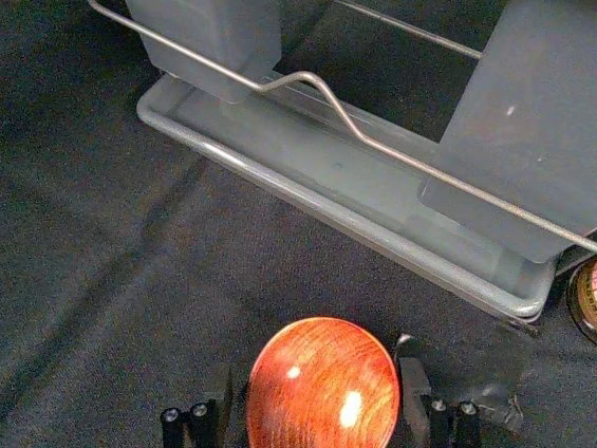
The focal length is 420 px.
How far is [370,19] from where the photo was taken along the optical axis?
0.953 ft

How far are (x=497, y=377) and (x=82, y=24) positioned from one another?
330 millimetres

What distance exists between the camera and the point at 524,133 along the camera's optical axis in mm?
123

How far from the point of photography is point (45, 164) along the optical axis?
9.29 inches

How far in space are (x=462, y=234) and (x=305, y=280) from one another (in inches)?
3.22

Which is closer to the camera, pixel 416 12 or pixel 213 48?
pixel 213 48

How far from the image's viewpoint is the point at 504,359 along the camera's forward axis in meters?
0.194

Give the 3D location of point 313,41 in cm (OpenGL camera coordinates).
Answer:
(1.0, 12.4, -28.2)

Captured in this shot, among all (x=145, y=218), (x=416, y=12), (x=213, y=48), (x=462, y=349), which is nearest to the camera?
(x=213, y=48)

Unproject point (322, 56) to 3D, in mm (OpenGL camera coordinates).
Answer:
(16, 111, -276)

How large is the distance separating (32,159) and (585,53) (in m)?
0.263

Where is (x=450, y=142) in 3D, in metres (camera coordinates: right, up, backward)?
(0.052, 0.028, -0.143)

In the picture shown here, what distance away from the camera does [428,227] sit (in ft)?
0.699

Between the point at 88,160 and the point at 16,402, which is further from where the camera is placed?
the point at 88,160

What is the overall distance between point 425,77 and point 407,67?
0.014 metres

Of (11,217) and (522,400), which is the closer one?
(522,400)

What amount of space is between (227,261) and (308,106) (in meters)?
0.101

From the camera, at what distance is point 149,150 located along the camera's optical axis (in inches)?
9.44

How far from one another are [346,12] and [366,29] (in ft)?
0.072

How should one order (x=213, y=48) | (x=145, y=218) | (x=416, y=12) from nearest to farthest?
1. (x=213, y=48)
2. (x=145, y=218)
3. (x=416, y=12)

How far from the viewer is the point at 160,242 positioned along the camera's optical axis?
0.218 m

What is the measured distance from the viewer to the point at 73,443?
0.596ft

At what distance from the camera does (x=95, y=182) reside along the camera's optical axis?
232 millimetres
